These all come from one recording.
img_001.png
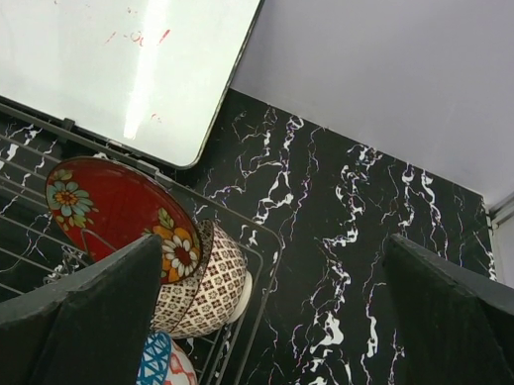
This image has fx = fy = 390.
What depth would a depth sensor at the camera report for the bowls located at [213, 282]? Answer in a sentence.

The camera depth at the bowls located at [213, 282] is 0.33 meters.

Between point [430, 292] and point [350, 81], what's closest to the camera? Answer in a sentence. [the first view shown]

Between point [430, 292] and point [350, 81], the one more in the foreground is point [430, 292].

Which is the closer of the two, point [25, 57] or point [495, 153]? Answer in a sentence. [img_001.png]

Of the two, point [25, 57] and point [495, 153], the one nearest the camera is point [25, 57].

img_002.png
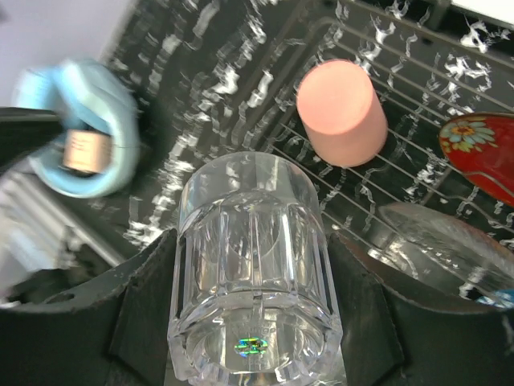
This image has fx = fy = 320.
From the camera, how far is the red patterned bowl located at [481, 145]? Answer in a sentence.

The range from the camera to the red patterned bowl located at [481, 145] is 0.29 meters.

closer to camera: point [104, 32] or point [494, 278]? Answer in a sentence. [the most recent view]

In the depth comparison of point [104, 32] and point [494, 278], the closer one is point [494, 278].

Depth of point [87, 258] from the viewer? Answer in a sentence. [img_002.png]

Point [87, 258] lies at roughly 0.52 meters from the camera.

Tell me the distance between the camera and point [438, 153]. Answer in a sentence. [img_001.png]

From the lens, point [438, 153] is about 0.66 meters away.

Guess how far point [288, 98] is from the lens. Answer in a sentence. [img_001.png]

The camera depth at point [288, 98] is 0.66 meters.

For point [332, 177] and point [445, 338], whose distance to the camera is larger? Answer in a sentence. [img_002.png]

Of point [332, 177] and point [445, 338], the more distant from the viewpoint is point [332, 177].

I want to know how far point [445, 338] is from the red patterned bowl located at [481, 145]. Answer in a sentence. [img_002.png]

The red patterned bowl located at [481, 145] lies at a distance from point [445, 338] of about 0.30 meters.

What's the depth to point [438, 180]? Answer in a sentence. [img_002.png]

The range from the camera to point [438, 180] is 0.36 meters.

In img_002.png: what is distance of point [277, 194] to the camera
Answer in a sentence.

Measured from the camera, point [277, 194] is 0.14 meters away.

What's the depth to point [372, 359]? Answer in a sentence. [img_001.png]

Seen from the camera, point [372, 359] lies at a depth of 0.45 meters.

